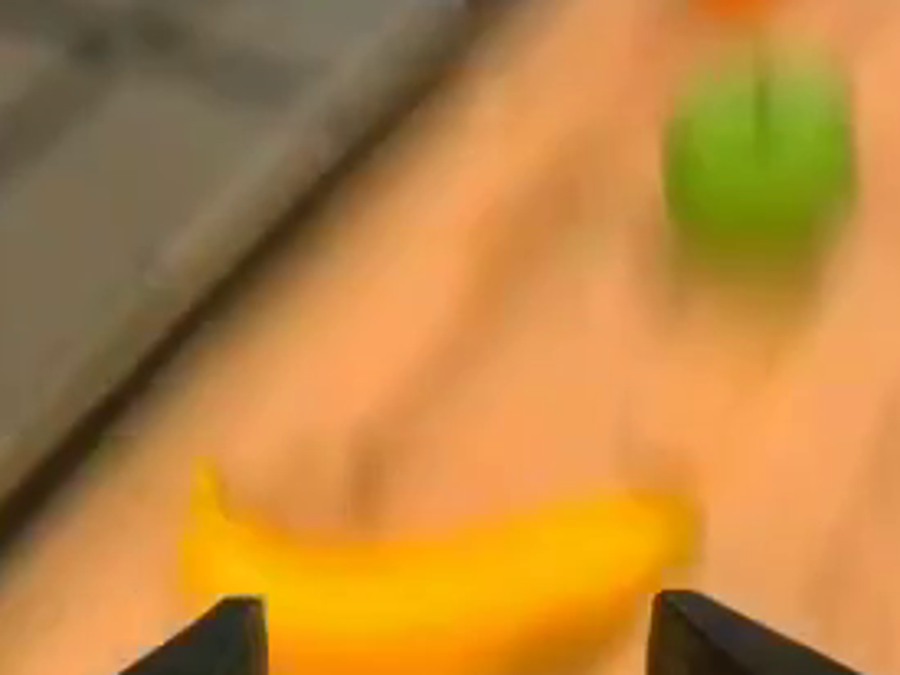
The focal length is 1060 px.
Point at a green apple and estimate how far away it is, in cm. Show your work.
Position in the image: (757, 132)
Endpoints: (759, 60), (759, 260)
Apparent size = 260 - 60 = 200 px
True size ≈ 8.1 cm
Distance from the camera = focal length * true size / apparent size = 1060 * 8.1 / 200 = 42.9 cm
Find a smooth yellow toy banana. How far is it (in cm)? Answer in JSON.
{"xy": [407, 617], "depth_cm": 35.9}
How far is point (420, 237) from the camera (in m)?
0.508
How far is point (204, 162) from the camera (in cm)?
200.3
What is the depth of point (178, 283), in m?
0.497
